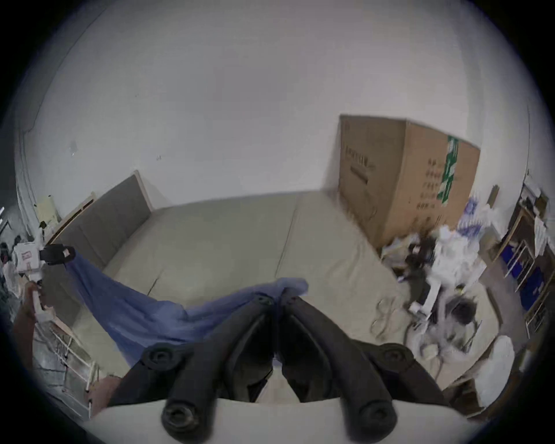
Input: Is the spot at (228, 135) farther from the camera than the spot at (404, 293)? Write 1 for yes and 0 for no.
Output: 1
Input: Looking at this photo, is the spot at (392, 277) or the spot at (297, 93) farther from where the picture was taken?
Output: spot at (297, 93)
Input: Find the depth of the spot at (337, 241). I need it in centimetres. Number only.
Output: 65.5
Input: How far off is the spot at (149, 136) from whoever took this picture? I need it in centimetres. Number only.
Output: 82.8
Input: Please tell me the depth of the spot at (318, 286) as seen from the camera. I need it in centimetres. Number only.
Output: 49.6
